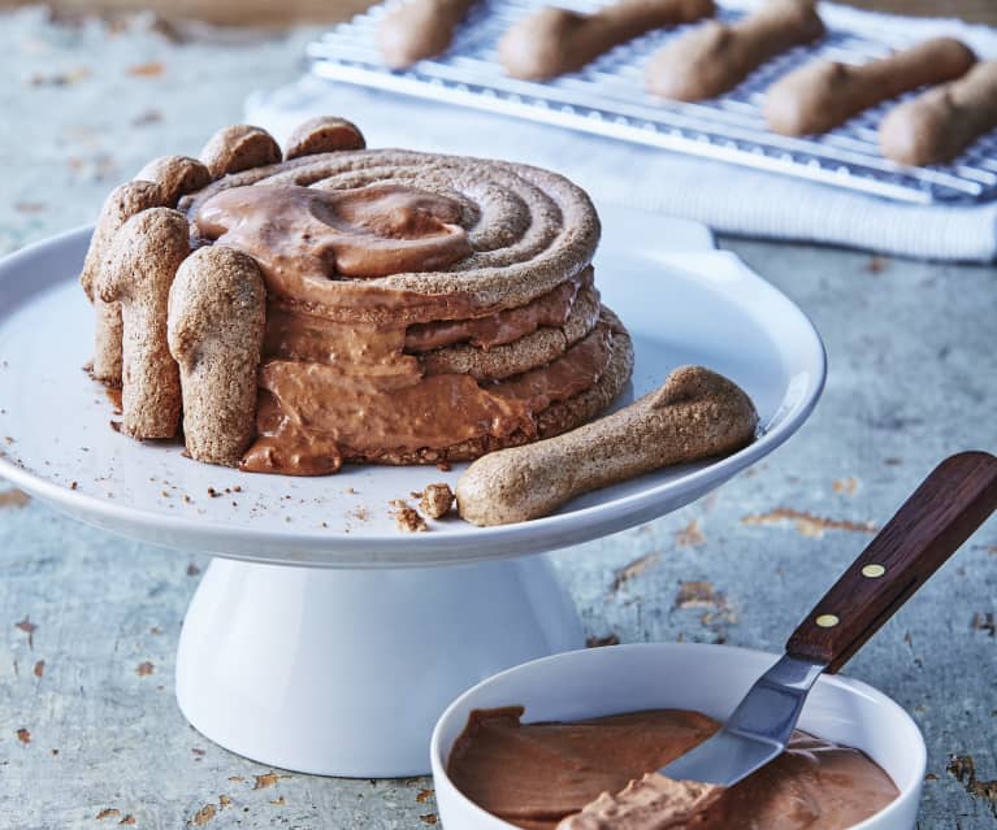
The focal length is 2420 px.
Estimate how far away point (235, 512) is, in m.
0.710
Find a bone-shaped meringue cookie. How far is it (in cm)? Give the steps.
Pixel: (610, 450)
Edge pixels: (459, 504), (748, 398)
Span in the image = sqrt((748 - 459)^2 + (504 - 398)^2) = 308 px
Real span: about 9.4 cm
Depth = focal length * real span / span in the image = 2420 * 9.4 / 308 = 73.9 cm
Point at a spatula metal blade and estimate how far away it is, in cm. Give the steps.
Pixel: (751, 728)
Edge pixels: (676, 779), (818, 664)
Span in the image = sqrt((818 - 676)^2 + (779 - 664)^2) = 183 px
Real span: about 5.3 cm
Depth = focal length * real span / span in the image = 2420 * 5.3 / 183 = 70.1 cm
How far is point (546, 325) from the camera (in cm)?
77.3
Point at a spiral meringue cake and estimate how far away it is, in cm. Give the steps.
Pixel: (358, 301)
Edge pixels: (81, 278), (619, 321)
Span in the image = sqrt((619 - 81)^2 + (321 - 278)^2) = 540 px
Real span: about 16.7 cm
Depth = focal length * real span / span in the image = 2420 * 16.7 / 540 = 74.8 cm
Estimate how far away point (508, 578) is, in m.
0.825
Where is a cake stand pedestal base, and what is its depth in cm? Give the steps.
Pixel: (356, 656)
Edge pixels: (177, 687), (575, 617)
Span in the image = sqrt((575 - 177)^2 + (687 - 617)^2) = 404 px
Real span: about 13.4 cm
Depth = focal length * real span / span in the image = 2420 * 13.4 / 404 = 80.3 cm
